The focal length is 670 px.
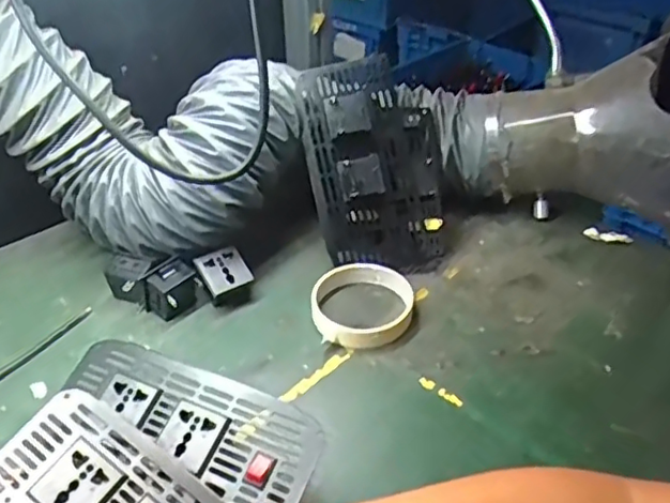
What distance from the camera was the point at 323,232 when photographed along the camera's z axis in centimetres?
60.1

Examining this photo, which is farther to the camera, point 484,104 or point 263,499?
point 484,104

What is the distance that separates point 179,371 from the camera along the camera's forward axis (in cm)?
45.9

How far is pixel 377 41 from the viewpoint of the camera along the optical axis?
2289 mm

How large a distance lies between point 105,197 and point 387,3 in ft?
6.225

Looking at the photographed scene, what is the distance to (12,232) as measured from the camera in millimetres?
676

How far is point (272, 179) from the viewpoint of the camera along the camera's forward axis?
0.560 meters

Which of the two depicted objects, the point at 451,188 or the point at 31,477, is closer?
the point at 31,477

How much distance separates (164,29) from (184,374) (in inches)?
14.79

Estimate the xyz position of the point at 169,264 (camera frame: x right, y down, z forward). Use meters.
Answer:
(-0.137, 0.011, 0.551)

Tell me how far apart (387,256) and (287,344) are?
13.0 centimetres

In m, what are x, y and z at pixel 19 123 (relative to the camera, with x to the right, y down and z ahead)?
(-0.256, -0.104, 0.540)

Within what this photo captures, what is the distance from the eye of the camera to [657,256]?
58.3 cm

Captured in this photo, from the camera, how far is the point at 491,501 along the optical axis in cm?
31.7

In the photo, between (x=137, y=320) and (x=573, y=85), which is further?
(x=573, y=85)

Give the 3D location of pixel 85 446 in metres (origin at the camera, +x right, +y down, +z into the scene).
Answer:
(-0.148, 0.116, 0.395)

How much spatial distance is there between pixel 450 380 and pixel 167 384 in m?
0.206

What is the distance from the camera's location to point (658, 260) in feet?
1.889

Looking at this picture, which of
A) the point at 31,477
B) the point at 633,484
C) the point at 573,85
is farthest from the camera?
the point at 573,85

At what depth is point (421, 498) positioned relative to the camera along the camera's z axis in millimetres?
320

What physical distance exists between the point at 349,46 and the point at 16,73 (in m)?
2.060

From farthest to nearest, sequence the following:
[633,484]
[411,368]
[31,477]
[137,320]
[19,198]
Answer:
[19,198] > [137,320] > [411,368] > [31,477] > [633,484]

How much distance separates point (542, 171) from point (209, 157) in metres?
0.317
